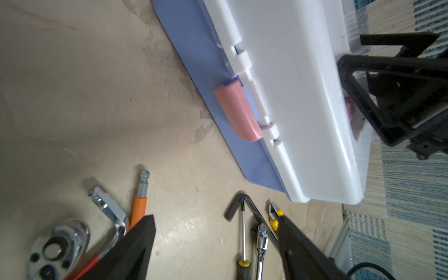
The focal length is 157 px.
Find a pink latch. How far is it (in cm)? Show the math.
Pixel: (237, 111)
Endpoints: (225, 85), (251, 142)
Apparent span = sqrt((251 - 225)^2 + (142 - 85)^2) = 63 px
Real span ≈ 5.1 cm
Depth = focal length * real span / apparent span = 157 * 5.1 / 63 = 12.7 cm
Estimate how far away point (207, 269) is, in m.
0.19
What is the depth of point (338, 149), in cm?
12.0
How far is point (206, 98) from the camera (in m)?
0.18
